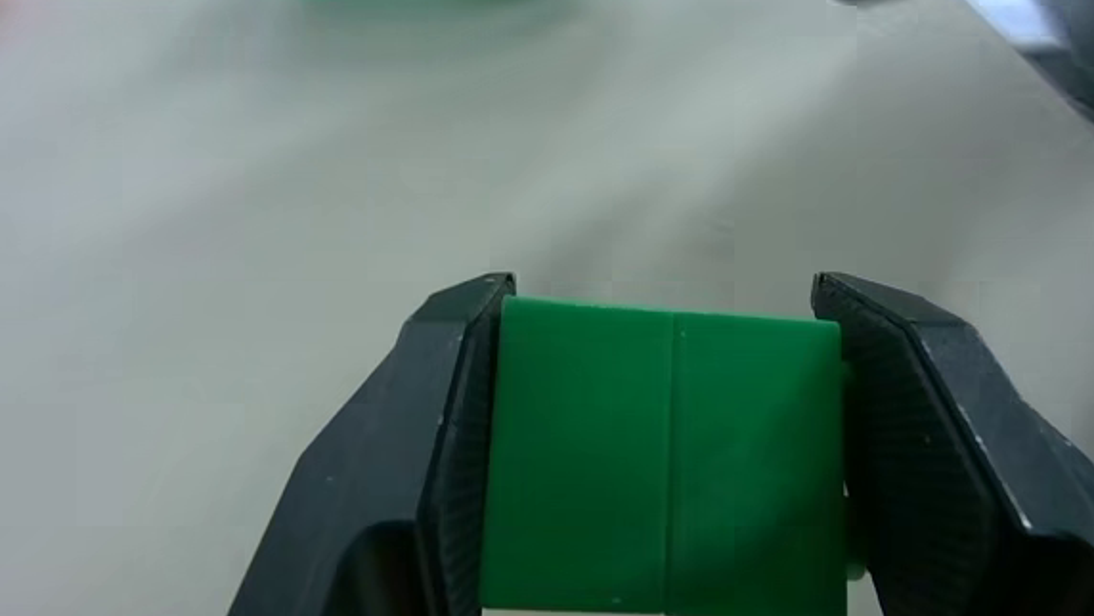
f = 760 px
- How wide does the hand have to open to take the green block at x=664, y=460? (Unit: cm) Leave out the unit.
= 3.7
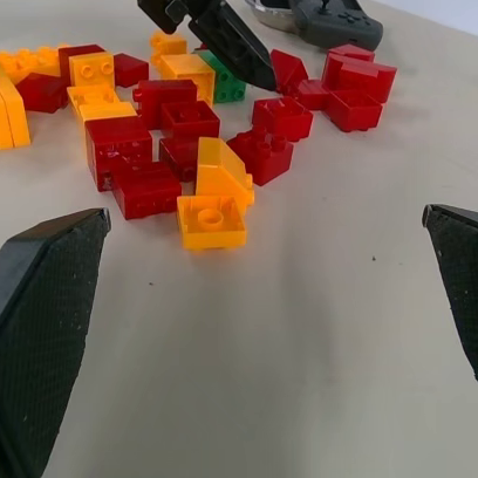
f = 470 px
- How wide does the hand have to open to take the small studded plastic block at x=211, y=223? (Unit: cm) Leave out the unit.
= 3.1
